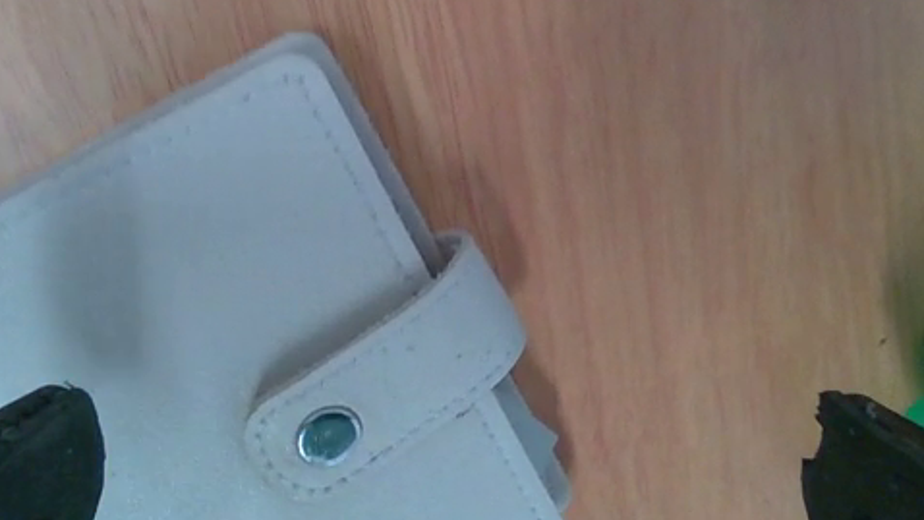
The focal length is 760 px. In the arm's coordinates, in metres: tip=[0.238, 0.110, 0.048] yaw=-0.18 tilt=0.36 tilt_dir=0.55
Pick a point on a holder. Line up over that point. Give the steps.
Holder: pixel (163, 327)
Spot straight below the gripper: (411, 350)
Offset right in the image ~ -0.036 m
Offset up in the image ~ 0.007 m
Image right, in the arm's axes = (cos(yaw), sin(yaw)) = (cos(-0.18), sin(-0.18)) = (0.984, -0.179)
Image up, in the arm's axes = (-sin(yaw), cos(yaw)) = (0.179, 0.984)
Move = offset right * image right + offset up * image up = -0.036 * (0.984, -0.179) + 0.007 * (0.179, 0.984) = (-0.034, 0.013) m
Target = tip + move = (0.238, 0.110) + (-0.034, 0.013) = (0.204, 0.123) m
Distance to move = sqrt((-0.034)**2 + 0.013**2) = 0.036 m
Lined up already (within 0.02 m)? 0.036 >= 0.02, so no
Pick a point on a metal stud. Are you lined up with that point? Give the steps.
Metal stud: pixel (329, 435)
Spot straight below the gripper: (411, 350)
Offset right in the image ~ -0.013 m
Offset up in the image ~ -0.013 m
Image right, in the arm's axes = (cos(yaw), sin(yaw)) = (cos(-0.18), sin(-0.18)) = (0.984, -0.179)
Image up, in the arm's axes = (-sin(yaw), cos(yaw)) = (0.179, 0.984)
Move = offset right * image right + offset up * image up = -0.013 * (0.984, -0.179) + (-0.013) * (0.179, 0.984) = (-0.015, -0.010) m
Target = tip + move = (0.238, 0.110) + (-0.015, -0.010) = (0.223, 0.100) m
Distance to move = sqrt((-0.015)**2 + (-0.010)**2) = 0.018 m
Lined up (within 0.02 m)? 0.018 < 0.02, so yes
